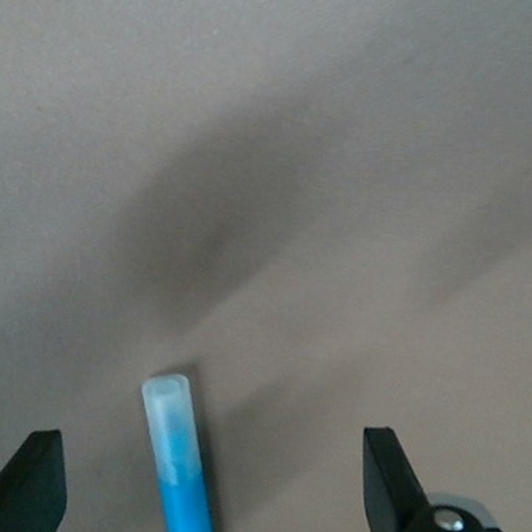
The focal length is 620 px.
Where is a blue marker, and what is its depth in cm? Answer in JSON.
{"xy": [167, 393], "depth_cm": 20.3}
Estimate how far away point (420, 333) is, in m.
0.213
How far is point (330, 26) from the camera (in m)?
0.179
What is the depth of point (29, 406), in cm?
20.3
